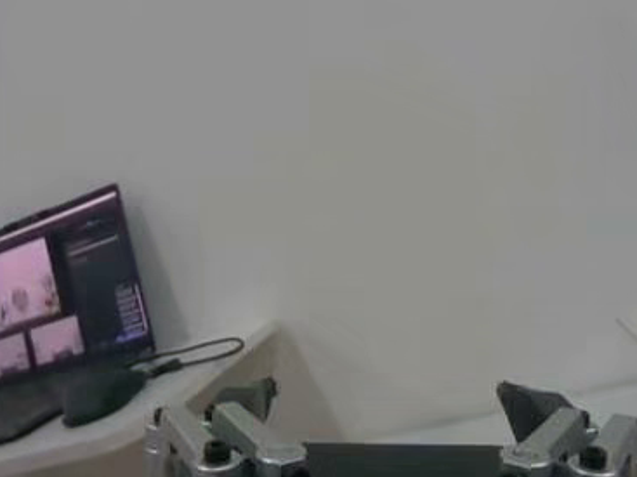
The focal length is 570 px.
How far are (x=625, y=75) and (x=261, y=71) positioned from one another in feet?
1.525

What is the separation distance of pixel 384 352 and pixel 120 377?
340mm

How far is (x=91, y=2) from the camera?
881 millimetres

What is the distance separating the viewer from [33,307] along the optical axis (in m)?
0.958

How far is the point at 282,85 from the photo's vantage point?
2.594ft

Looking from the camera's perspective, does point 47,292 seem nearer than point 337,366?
No

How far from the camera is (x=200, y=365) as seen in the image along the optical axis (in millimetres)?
696

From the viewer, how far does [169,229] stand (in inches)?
34.77

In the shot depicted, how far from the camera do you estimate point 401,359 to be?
2.549ft

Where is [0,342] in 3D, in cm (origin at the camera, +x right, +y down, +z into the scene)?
(-52.6, 17.4, 98.9)

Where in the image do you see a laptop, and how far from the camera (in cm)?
(42,304), 95.0 cm

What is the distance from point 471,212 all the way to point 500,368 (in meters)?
0.209

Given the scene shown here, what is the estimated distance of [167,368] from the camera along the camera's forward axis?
71.1 cm

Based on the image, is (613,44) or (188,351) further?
(188,351)

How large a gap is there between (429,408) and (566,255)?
27.7 cm

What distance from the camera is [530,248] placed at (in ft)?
2.289

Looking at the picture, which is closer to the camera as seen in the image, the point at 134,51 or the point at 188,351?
the point at 188,351

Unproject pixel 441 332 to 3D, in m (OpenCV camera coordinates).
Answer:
(0.166, 0.126, 0.753)
